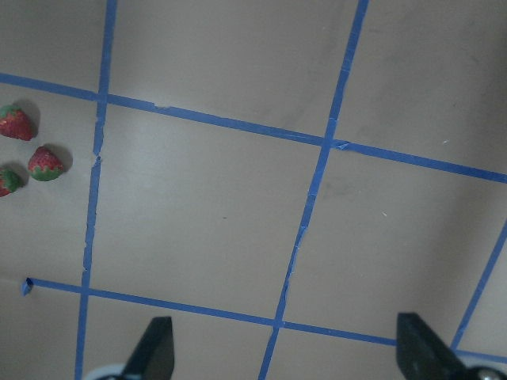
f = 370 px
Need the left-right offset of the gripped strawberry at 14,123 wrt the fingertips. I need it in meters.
left: 0.253 m
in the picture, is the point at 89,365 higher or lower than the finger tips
lower
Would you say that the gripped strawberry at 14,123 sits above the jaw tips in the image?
yes
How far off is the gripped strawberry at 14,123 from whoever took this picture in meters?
about 0.364 m
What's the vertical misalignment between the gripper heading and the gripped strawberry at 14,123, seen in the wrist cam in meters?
up: 0.104 m
